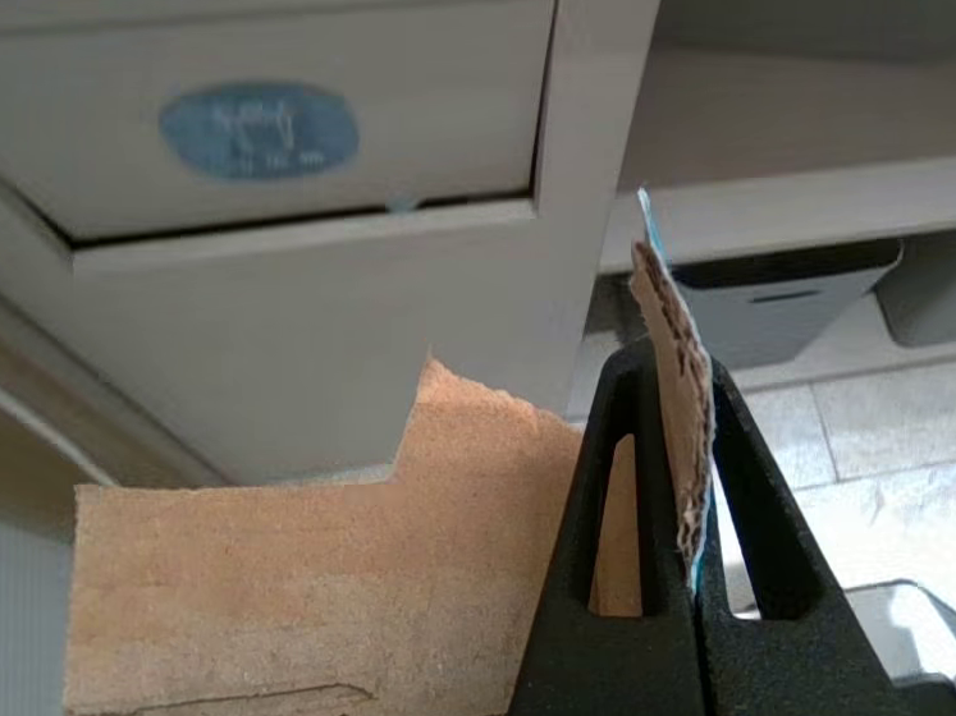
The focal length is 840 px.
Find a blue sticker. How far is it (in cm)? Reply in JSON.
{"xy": [257, 132], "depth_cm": 45.3}
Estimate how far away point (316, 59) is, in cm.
40.6
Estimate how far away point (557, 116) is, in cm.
48.6
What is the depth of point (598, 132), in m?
0.507
